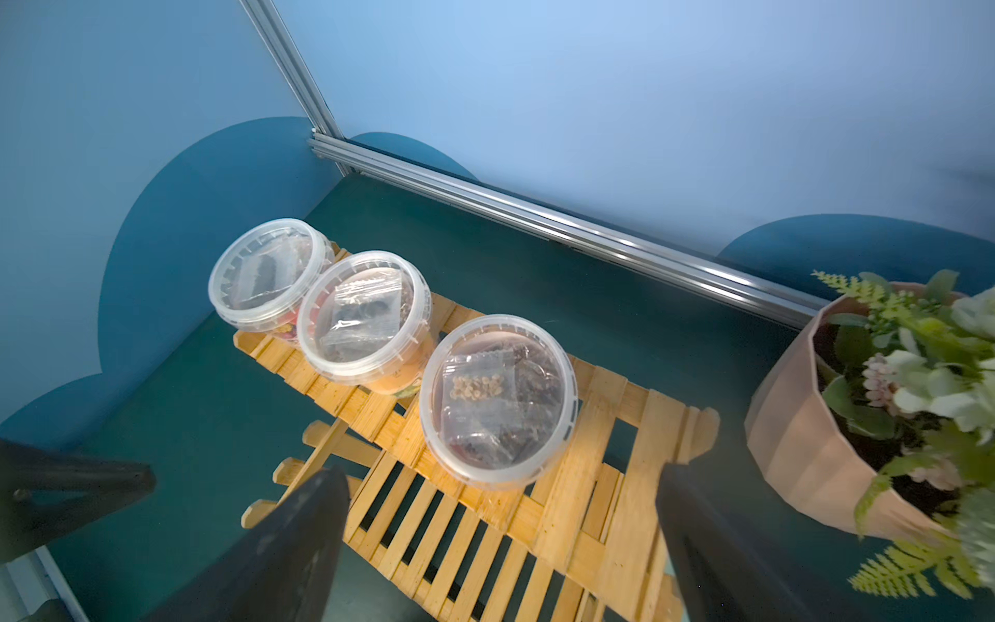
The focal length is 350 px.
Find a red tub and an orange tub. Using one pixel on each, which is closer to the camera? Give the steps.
Red tub: at (497, 399), depth ≈ 14.9 cm
Orange tub: at (367, 317), depth ≈ 18.5 cm
Comparison: 14.9 < 18.5
Closer to the camera: red tub
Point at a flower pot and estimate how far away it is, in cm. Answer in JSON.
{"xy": [796, 429], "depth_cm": 31.7}
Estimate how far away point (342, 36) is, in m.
0.552
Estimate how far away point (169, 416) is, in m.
0.549
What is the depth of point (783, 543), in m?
0.380
